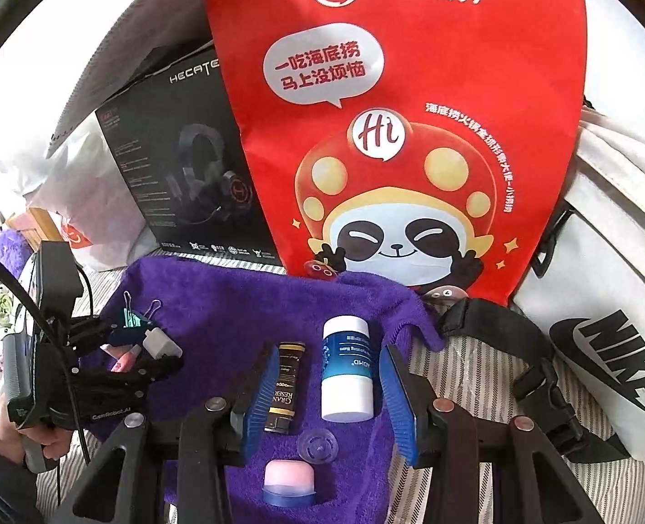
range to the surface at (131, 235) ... 34 centimeters.
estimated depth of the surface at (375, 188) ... 18 centimeters.
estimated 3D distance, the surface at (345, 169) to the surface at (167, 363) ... 22 centimeters.
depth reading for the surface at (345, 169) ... 18 centimeters.
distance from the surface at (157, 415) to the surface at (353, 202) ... 25 centimeters.
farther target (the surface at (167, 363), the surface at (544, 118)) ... The surface at (167, 363).
